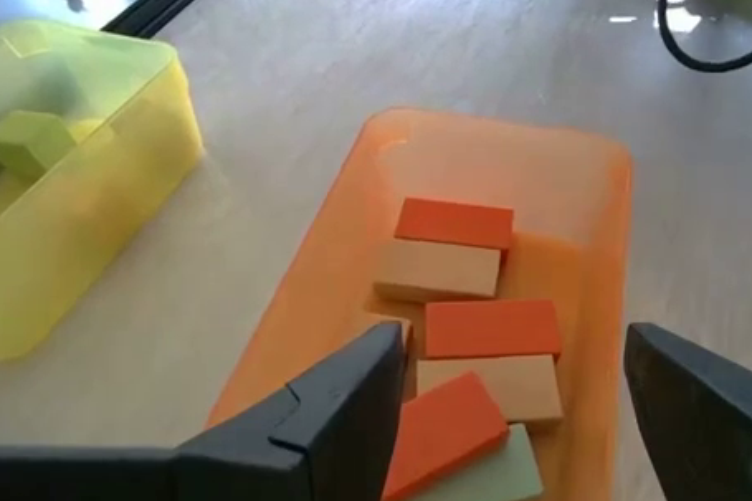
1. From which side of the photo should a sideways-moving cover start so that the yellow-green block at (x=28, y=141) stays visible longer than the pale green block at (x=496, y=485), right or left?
Right.
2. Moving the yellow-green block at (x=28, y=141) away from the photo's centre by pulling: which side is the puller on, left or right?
Left.
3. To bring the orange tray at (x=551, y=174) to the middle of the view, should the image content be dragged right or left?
Left.
